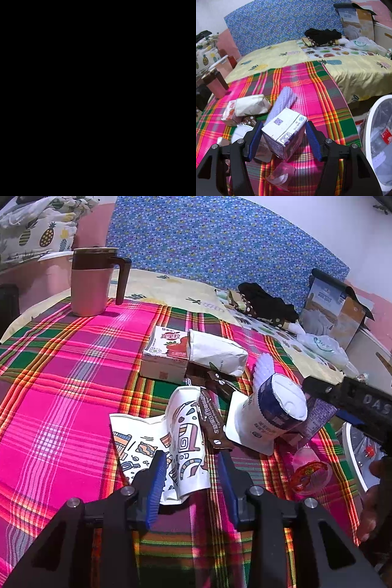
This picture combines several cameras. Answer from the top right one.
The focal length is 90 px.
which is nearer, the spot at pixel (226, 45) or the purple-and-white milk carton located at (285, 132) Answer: purple-and-white milk carton located at (285, 132)
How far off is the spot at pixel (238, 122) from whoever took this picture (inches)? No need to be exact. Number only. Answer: 8
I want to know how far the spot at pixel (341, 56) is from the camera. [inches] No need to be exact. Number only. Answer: 23
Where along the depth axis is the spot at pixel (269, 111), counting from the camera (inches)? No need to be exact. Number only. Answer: 9
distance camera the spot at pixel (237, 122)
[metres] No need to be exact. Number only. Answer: 0.20
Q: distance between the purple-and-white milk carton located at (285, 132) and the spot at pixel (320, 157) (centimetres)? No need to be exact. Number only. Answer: 5
